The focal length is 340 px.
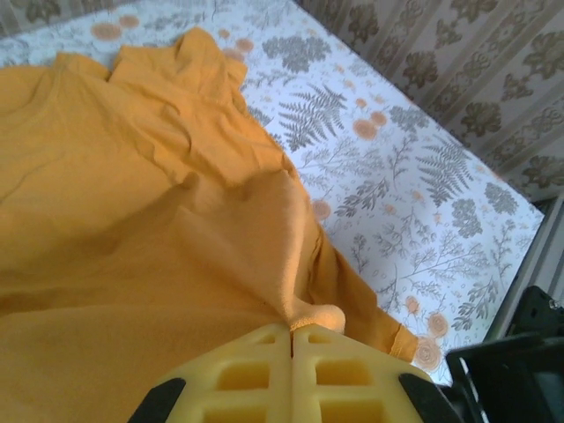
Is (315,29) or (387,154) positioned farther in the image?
(315,29)

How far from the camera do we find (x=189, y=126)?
0.425 metres

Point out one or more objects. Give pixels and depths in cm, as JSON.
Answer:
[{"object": "cloth", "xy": [132, 219], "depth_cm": 37.3}]

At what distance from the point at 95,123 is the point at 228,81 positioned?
0.594ft

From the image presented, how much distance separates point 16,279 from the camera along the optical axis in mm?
316

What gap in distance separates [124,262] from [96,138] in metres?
0.163

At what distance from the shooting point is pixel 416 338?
0.382 m

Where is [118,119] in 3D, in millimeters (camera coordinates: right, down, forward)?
(-197, -109, 403)

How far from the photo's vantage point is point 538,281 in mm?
492

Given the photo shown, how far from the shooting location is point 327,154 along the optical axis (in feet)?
1.627

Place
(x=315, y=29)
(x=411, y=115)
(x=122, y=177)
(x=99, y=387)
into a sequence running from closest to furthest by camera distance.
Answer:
1. (x=99, y=387)
2. (x=122, y=177)
3. (x=411, y=115)
4. (x=315, y=29)

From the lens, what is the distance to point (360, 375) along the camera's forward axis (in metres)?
0.071

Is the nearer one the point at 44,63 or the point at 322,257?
the point at 322,257

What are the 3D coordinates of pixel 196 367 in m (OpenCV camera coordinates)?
(-0.018, 0.031, 0.068)

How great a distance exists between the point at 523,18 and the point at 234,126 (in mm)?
438

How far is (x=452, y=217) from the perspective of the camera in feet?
1.655

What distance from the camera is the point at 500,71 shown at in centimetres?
54.0

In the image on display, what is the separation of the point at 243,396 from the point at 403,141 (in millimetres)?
550
